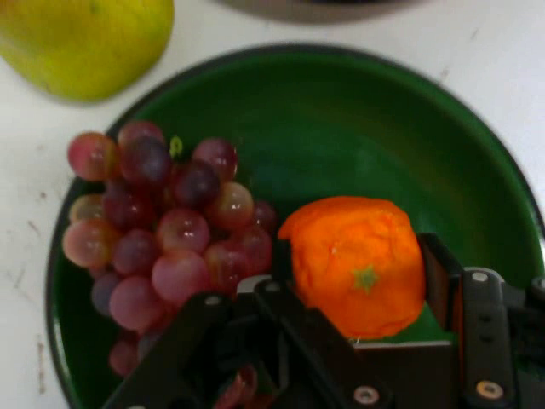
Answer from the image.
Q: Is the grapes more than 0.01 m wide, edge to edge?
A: yes
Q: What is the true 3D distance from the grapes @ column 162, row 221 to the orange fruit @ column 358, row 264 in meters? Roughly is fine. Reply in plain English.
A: About 0.08 m apart.
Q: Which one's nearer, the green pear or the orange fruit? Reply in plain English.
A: The orange fruit, I think.
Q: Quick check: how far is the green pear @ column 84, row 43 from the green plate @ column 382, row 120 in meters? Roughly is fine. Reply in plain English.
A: They're about 0.13 m apart.
